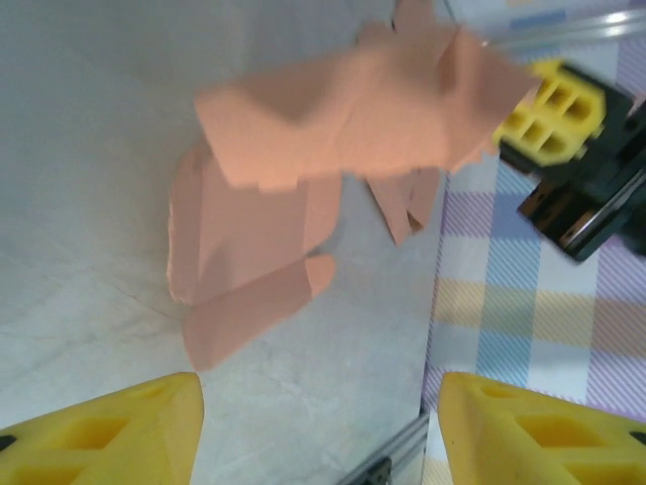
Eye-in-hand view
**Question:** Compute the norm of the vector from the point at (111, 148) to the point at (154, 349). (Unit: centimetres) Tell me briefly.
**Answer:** Straight line: 12 centimetres.

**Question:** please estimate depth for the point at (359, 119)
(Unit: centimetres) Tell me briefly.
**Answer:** The camera is 16 centimetres from the point at (359, 119).

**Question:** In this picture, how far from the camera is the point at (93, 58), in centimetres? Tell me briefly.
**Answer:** Its depth is about 20 centimetres.

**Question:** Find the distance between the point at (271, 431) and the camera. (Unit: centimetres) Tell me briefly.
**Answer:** I'd say 35 centimetres.

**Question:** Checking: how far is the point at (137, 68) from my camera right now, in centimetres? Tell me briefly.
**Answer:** Roughly 22 centimetres.

